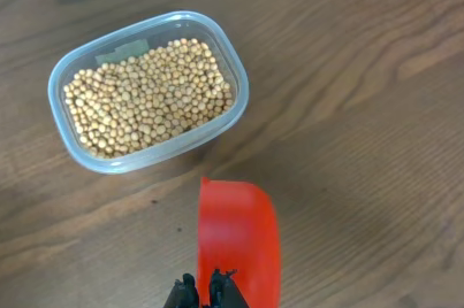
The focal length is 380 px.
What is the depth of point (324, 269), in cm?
34.4
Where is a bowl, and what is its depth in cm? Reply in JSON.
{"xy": [183, 24], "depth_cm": 33.1}
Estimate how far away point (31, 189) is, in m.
0.361
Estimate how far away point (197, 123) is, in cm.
32.2
